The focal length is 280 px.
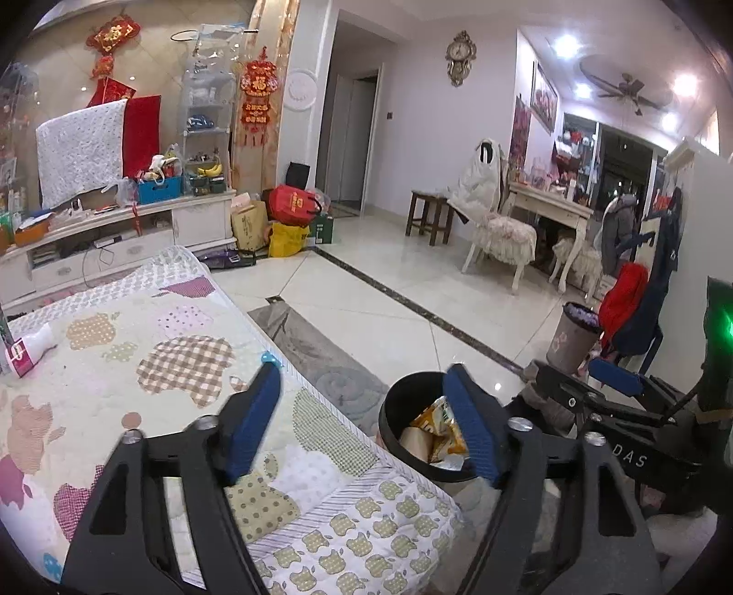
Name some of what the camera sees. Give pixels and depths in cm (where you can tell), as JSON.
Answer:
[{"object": "quilted table cover", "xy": [151, 366], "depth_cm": 27.6}, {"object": "pink label", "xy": [22, 359]}]

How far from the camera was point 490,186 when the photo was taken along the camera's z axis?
1748mm

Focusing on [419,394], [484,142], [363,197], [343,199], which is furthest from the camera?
[343,199]

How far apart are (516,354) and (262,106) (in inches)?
92.18

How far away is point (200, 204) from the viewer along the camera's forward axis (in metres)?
1.483

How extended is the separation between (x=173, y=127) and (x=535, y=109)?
11.210ft

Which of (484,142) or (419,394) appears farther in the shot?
(484,142)

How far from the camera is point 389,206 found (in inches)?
129.86

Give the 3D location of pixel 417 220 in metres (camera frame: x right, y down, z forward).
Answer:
(0.576, -0.838, 2.878)

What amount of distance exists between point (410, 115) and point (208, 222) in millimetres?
2450

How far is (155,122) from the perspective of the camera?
4.044 ft

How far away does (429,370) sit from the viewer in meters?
1.095

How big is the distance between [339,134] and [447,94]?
6.098 ft

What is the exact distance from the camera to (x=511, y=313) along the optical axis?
161.1 cm

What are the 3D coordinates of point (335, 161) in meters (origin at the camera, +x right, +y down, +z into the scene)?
(-0.408, -2.049, 3.814)

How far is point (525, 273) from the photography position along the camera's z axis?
2362 millimetres

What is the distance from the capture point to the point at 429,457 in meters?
0.394

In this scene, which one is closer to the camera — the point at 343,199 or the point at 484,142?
the point at 484,142
